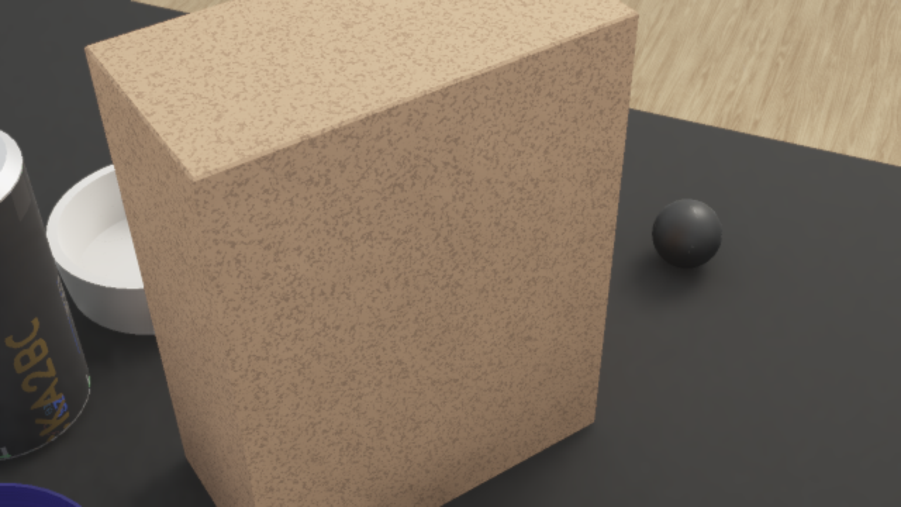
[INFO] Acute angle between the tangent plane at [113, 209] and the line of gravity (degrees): 7 deg
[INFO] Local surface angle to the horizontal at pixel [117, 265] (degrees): 0 deg
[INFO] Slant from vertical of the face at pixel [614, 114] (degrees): 0 deg
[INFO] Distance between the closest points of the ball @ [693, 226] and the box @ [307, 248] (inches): 3.1 inches
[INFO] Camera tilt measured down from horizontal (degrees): 42 deg
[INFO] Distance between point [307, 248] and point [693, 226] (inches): 9.6 inches
